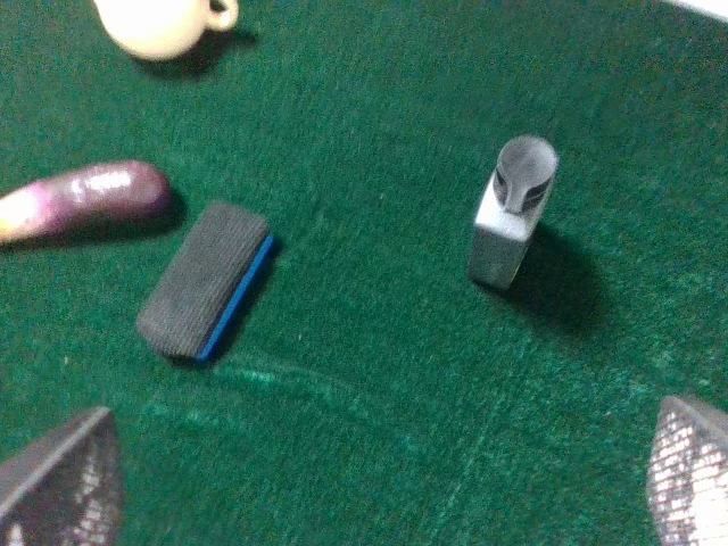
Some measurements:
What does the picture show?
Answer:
A gripper's view of a green cloth surface with a few scattered objects on it, including an eggplant and a grey and blue eraser.
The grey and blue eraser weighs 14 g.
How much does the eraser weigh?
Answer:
14 g
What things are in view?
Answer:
An eggplant, a grey and blue eraser, a silvery-grey upright object, a cream object with a small loop handle, and the gripper's fingers on a green cloth.
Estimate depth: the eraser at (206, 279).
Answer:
~19.6 inches
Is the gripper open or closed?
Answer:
The gripper is open.
